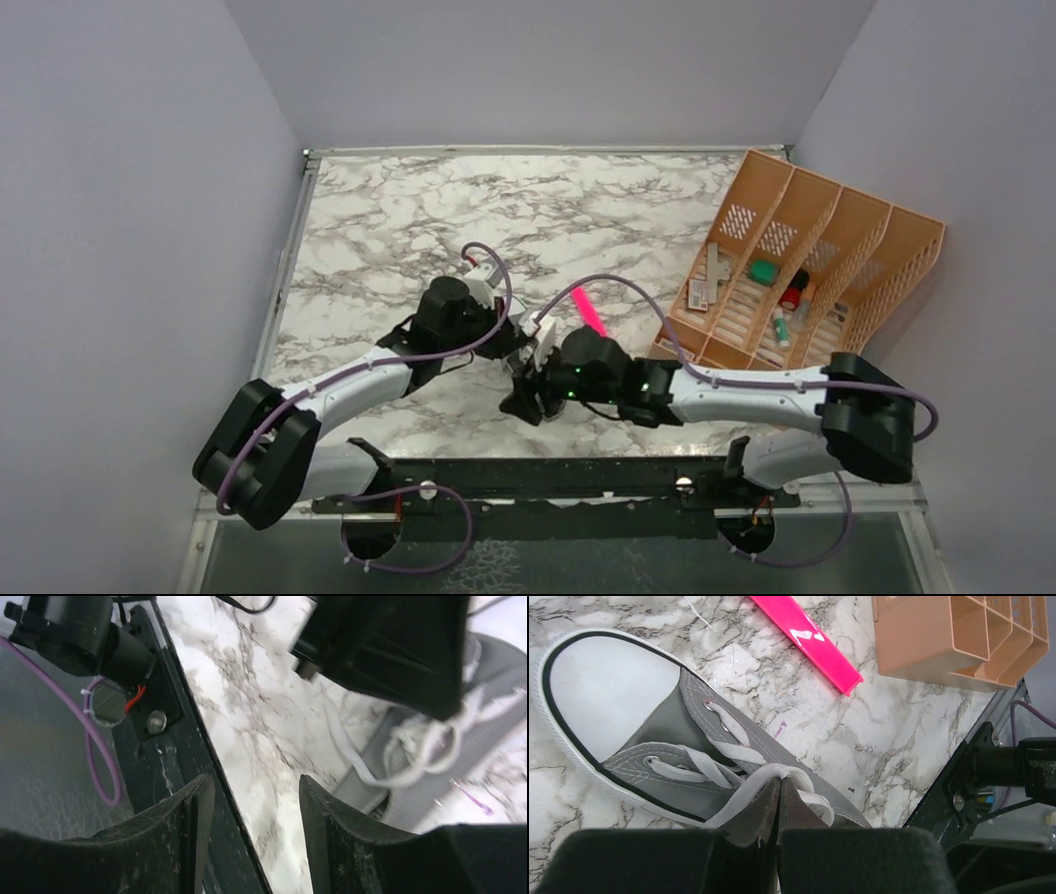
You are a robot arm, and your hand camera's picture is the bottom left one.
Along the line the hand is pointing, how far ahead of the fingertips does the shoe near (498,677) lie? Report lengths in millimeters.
Approximately 66 mm.

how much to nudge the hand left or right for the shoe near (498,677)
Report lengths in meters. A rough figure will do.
0.16 m right.

